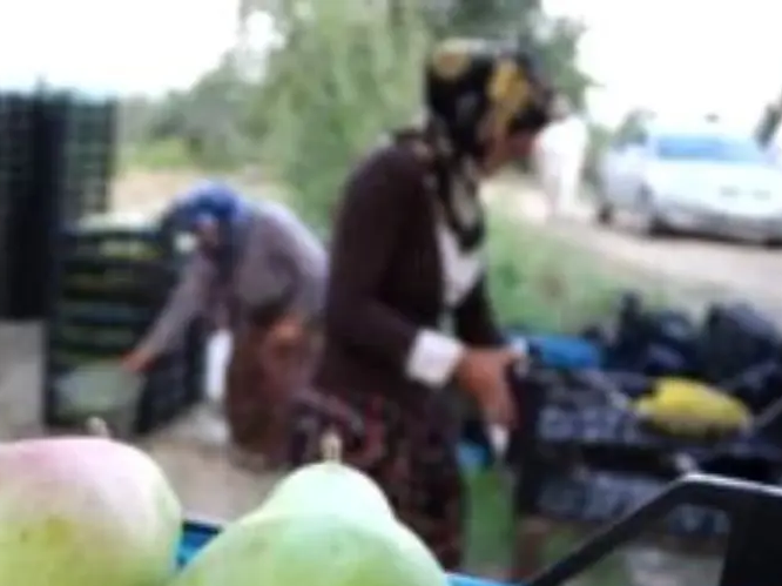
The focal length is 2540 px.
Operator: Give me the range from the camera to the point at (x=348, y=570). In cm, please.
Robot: 234.7
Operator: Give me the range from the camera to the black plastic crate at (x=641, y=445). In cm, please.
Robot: 483.8
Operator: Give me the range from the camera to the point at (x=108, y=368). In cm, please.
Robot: 700.7
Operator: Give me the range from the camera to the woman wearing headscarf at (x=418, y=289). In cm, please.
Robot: 454.0
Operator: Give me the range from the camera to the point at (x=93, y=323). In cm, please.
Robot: 698.8
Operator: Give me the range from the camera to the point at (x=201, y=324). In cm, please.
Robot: 716.3
